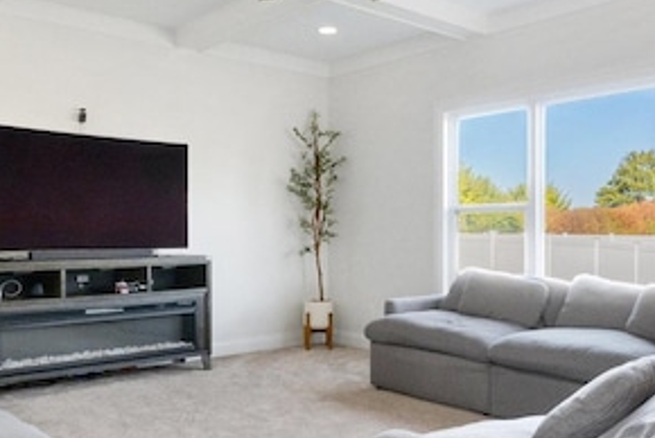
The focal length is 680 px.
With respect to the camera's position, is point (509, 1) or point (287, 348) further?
point (287, 348)

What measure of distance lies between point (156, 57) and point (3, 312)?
240cm

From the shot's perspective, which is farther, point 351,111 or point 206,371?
point 351,111

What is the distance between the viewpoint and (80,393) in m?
4.57

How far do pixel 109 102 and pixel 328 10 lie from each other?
6.17 feet

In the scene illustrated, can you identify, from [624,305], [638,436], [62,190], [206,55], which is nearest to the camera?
[638,436]

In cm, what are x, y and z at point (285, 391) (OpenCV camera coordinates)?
(-28, 117, 460)

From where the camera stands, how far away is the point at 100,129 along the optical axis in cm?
543

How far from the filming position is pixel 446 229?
5694mm

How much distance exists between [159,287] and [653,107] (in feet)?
12.6

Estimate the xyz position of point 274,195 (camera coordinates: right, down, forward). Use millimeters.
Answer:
(-487, -219, 6410)

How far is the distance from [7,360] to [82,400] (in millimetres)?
657

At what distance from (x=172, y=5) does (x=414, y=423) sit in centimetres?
346

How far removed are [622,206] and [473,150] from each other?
1406 mm

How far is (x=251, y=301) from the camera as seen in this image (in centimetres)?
623

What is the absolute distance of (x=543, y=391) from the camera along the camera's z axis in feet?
12.2

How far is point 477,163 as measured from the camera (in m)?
5.57

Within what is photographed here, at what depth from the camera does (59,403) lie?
4348 millimetres

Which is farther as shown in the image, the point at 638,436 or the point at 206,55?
the point at 206,55

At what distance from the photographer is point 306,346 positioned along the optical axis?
625 cm

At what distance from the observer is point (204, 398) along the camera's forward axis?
4.44m

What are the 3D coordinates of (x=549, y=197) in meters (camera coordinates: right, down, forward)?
(1.67, -0.16, 5.02)

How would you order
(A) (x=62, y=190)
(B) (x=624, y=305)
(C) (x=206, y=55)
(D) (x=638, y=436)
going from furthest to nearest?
(C) (x=206, y=55) → (A) (x=62, y=190) → (B) (x=624, y=305) → (D) (x=638, y=436)
